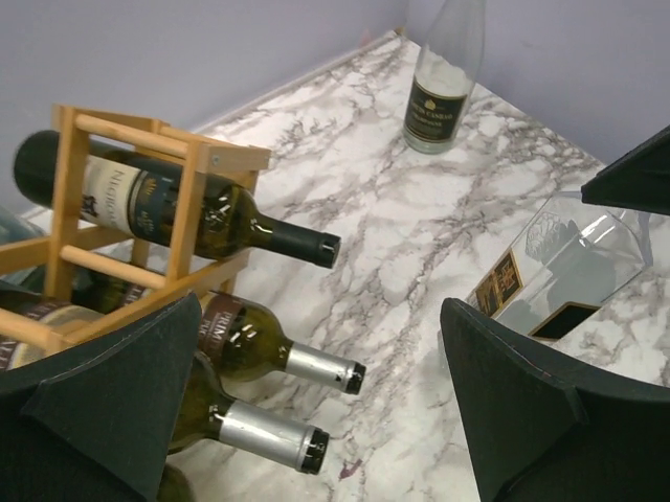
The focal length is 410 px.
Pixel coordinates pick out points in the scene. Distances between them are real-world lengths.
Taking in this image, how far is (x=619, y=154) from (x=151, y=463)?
0.768 meters

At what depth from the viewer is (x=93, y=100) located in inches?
20.30

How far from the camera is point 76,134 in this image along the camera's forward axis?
309 mm

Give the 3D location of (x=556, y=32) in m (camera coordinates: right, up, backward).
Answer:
(0.335, 0.344, -0.624)

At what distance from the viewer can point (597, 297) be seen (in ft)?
0.958

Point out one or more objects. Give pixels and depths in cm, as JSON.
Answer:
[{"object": "rack", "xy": [73, 199], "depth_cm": 32.4}]

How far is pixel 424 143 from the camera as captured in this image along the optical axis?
609 millimetres

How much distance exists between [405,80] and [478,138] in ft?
0.585

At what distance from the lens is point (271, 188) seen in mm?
582

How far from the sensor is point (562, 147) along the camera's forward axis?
65.2 cm

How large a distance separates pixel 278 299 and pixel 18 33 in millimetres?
390

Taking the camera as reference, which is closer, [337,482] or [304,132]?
[337,482]

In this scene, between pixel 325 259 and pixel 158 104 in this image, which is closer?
pixel 325 259

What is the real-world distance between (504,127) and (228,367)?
0.577 meters

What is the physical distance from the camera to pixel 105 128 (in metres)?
0.302

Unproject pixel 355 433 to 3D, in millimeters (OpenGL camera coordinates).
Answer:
(17, -181, -417)

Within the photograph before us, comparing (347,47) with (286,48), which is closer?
(286,48)

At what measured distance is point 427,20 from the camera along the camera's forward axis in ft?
2.580
